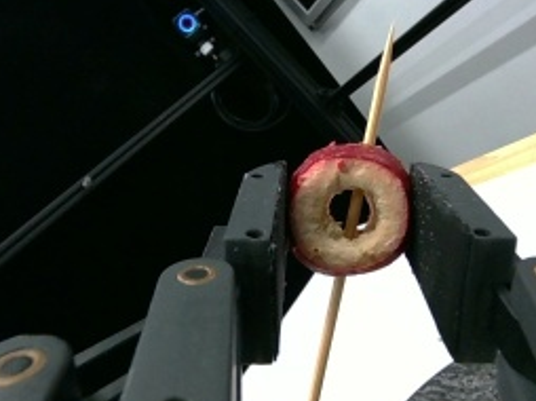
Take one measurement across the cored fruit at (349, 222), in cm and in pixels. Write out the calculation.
True size ≈ 2.9 cm
Opposite edges: (349, 144), (349, 273)
Apparent size = 273 - 144 = 129 px
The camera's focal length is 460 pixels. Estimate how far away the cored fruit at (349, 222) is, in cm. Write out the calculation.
Depth = focal length × true size / apparent size = 460 × 2.9 / 129 = 10.3 cm
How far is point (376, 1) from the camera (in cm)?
156.8
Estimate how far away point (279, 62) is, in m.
1.54
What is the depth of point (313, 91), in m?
1.59
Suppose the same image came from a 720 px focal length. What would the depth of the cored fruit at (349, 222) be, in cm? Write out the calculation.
Depth = focal length × true size / apparent size = 720 × 2.9 / 129 = 16.2 cm
